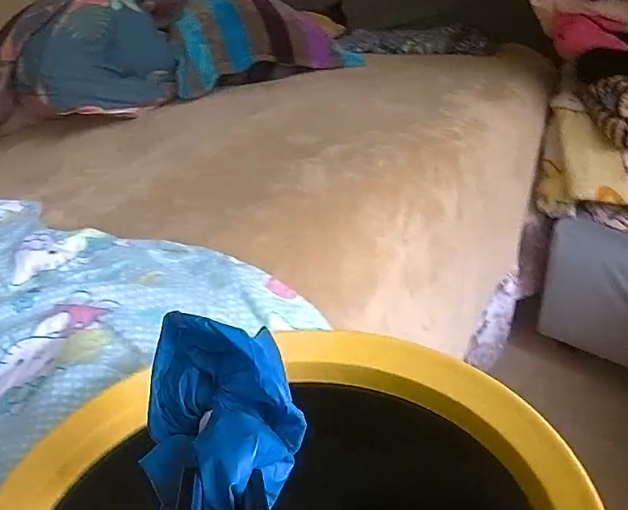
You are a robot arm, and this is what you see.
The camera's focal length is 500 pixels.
Input: Is a yellow-rimmed bin visible? Answer yes or no.
Output: Yes.
